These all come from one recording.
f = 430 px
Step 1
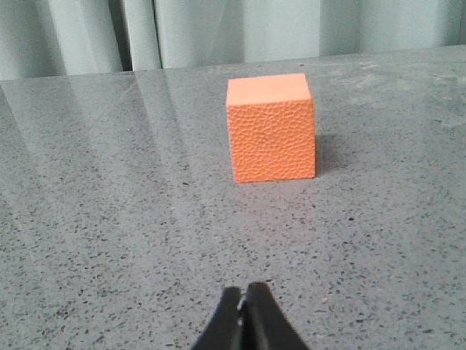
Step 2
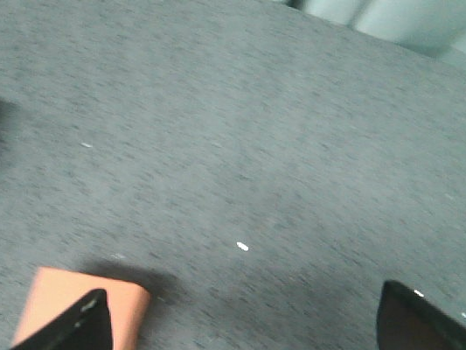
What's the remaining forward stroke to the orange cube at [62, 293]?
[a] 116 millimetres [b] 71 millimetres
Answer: [a] 116 millimetres
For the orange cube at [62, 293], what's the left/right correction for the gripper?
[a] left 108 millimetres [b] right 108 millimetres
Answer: [a] left 108 millimetres
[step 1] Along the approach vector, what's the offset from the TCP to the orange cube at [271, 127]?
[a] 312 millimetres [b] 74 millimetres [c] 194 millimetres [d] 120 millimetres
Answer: [c] 194 millimetres
